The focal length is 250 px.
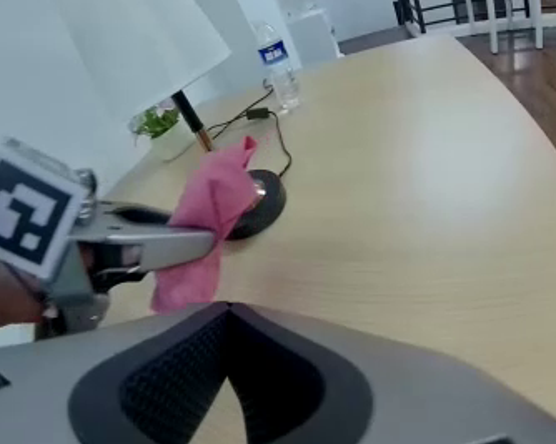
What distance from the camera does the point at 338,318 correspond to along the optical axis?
0.233 m

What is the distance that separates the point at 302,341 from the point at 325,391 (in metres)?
0.024

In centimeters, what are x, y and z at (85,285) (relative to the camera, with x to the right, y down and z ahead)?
(-13.4, 5.1, 14.8)

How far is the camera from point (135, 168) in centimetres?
75.1

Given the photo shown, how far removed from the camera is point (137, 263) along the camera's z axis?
0.601ft

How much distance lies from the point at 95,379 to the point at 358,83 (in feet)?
2.227

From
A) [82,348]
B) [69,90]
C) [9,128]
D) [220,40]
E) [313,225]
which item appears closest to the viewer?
[82,348]

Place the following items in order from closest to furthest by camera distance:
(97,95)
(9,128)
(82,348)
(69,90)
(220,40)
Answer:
1. (82,348)
2. (220,40)
3. (9,128)
4. (69,90)
5. (97,95)

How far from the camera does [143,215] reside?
0.231 meters

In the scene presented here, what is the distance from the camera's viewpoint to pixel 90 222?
0.166 m

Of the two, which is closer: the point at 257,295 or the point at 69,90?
the point at 257,295

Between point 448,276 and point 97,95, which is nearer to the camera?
point 448,276

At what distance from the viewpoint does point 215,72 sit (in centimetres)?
115.1

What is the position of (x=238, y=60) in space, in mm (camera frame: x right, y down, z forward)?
(-188, -855, 1139)

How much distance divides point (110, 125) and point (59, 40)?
34.5 cm

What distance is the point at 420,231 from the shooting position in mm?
258

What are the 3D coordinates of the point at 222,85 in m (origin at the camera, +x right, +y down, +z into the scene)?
(-0.292, -0.746, 1.208)

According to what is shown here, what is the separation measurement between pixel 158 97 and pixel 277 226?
0.219m

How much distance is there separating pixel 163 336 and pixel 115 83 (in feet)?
0.755

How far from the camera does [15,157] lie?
9.7cm

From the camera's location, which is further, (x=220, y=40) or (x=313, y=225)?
(x=313, y=225)

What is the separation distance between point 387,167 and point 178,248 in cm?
29.1

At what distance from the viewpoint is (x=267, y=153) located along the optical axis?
0.486 metres
